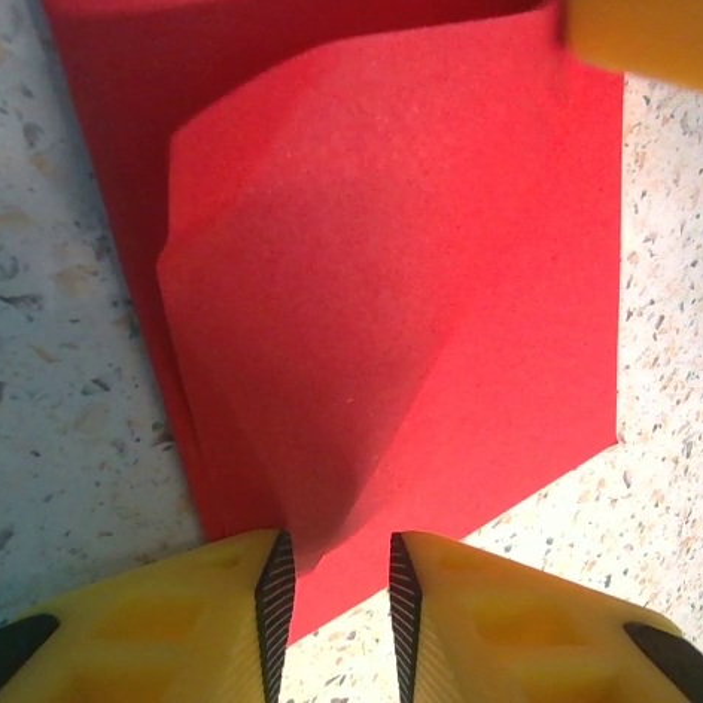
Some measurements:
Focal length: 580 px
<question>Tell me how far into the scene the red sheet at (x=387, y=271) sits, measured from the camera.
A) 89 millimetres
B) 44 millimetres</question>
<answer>A</answer>
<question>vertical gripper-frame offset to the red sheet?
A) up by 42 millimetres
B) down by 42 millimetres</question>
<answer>A</answer>
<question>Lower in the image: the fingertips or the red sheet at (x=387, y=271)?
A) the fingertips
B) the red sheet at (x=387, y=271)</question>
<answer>A</answer>
